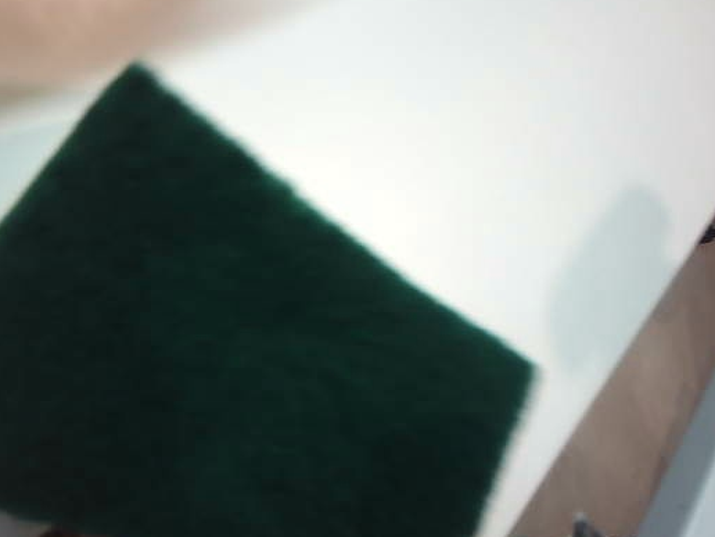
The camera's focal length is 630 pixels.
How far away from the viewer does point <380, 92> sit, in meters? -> It's roughly 0.179 m from the lens.
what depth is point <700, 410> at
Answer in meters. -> I'd estimate 0.316 m.
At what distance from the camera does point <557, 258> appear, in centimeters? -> About 21.5 cm.
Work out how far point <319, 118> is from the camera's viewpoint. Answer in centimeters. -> Approximately 16.4 cm.
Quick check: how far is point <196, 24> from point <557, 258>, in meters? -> ~0.135 m
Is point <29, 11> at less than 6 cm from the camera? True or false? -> False
